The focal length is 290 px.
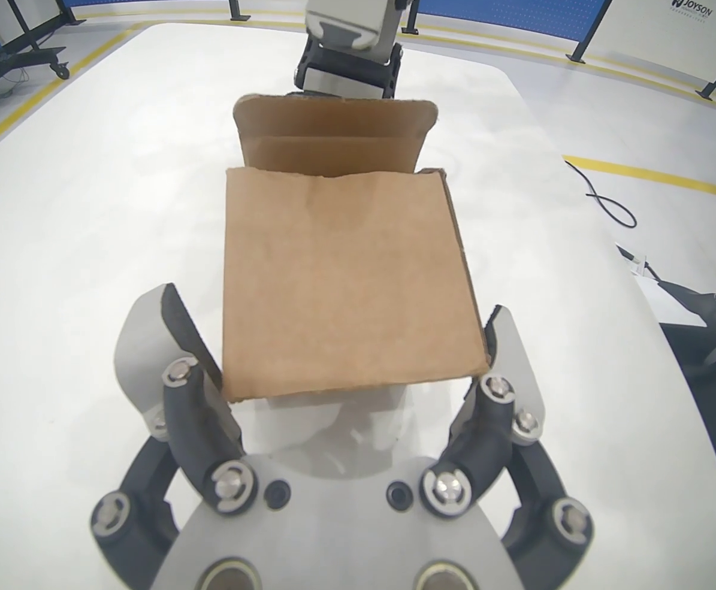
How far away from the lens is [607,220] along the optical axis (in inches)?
49.62

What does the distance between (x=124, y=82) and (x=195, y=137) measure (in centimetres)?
16.5

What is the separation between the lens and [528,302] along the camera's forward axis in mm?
209

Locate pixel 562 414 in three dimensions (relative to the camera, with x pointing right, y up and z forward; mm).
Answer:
(119, -69, 167)

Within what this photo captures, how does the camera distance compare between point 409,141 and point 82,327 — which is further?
point 82,327

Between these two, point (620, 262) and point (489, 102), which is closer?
point (620, 262)

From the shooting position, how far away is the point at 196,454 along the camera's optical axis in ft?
0.209

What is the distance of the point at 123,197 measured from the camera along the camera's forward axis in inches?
8.28

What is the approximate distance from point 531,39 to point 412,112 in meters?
3.560

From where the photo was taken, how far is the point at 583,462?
15.4cm

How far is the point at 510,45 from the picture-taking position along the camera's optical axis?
2407 millimetres

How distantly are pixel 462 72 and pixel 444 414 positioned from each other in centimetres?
51.9

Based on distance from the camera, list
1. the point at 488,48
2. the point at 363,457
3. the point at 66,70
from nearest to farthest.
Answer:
the point at 363,457 → the point at 66,70 → the point at 488,48

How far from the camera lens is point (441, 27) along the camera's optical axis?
2384 mm

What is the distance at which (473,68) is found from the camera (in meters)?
0.458

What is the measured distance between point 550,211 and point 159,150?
1.216 ft

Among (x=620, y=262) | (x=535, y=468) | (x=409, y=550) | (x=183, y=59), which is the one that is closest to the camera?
(x=409, y=550)

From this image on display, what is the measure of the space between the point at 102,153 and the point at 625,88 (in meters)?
3.527

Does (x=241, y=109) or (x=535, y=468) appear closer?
(x=535, y=468)

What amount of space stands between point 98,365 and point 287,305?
0.134 metres

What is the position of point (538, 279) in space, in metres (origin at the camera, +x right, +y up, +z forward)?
(0.138, 0.012, 0.223)

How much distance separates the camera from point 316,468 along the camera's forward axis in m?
0.136

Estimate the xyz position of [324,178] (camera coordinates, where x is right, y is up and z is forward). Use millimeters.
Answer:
(-14, 49, 120)
